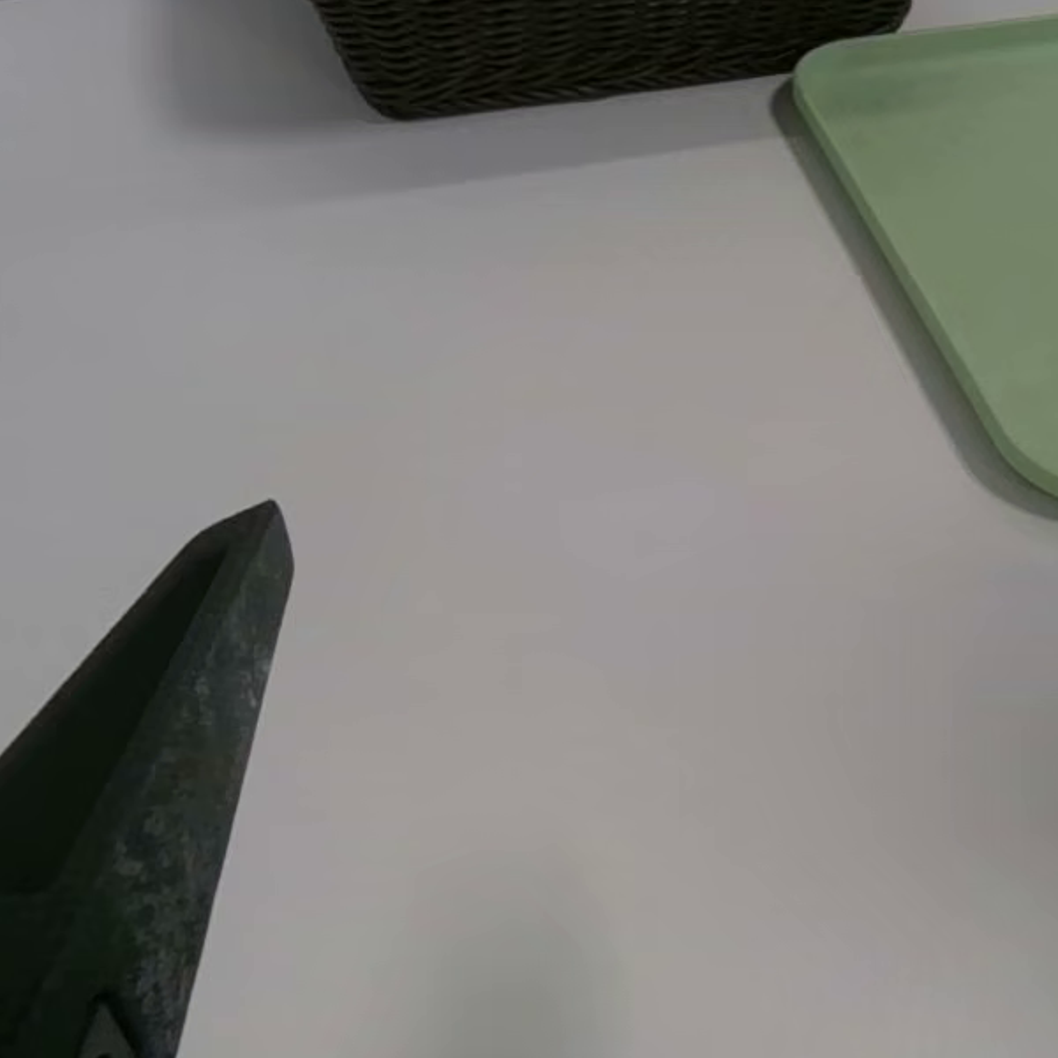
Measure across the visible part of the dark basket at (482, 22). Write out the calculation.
True size ~ 23.5 cm
Edges: (327, 27), (894, 27)
Size in the image = 894 - 327 = 567 px
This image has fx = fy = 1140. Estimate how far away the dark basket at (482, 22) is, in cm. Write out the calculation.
Distance = focal length * true size / size in the image = 1140 * 23.5 / 567 = 47.2 cm
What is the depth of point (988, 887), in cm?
25.6
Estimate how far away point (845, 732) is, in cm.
28.3
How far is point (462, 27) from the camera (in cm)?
43.2
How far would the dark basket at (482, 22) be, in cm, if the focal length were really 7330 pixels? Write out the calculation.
Distance = focal length * true size / size in the image = 7330 * 23.5 / 567 = 303.8 cm
